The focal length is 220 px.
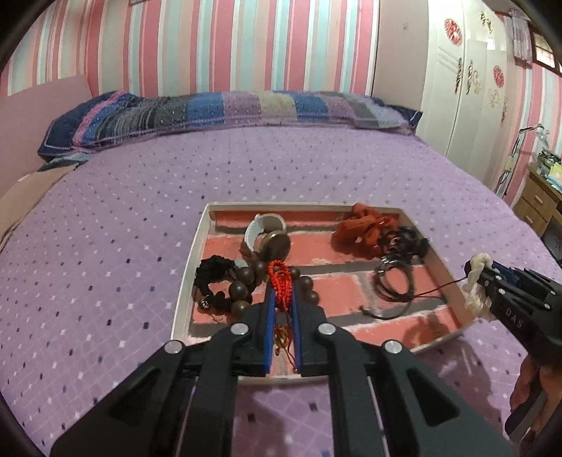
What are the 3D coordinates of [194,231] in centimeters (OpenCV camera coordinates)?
(-13.2, 0.2, 31.3)

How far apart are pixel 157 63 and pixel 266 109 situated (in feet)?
3.402

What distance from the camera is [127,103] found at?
918 mm

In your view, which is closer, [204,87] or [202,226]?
[202,226]

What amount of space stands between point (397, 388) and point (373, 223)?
10.04 inches

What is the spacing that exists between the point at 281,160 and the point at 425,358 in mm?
524

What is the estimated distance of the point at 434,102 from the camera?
0.943m

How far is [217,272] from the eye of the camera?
0.221 meters

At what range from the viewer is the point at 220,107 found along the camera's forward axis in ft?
2.669

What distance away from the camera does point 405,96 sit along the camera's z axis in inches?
41.97

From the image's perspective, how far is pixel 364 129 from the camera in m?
1.004

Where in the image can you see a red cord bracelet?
(279,281)

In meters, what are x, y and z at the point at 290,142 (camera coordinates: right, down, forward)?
(0.030, -0.292, 0.681)

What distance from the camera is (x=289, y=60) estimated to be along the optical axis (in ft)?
3.942

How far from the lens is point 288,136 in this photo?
29.67 inches

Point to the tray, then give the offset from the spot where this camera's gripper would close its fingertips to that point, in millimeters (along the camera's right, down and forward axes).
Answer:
(186, 281), offset (-98, 18, 75)

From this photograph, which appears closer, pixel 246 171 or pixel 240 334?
pixel 240 334

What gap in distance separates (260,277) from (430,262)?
251 mm
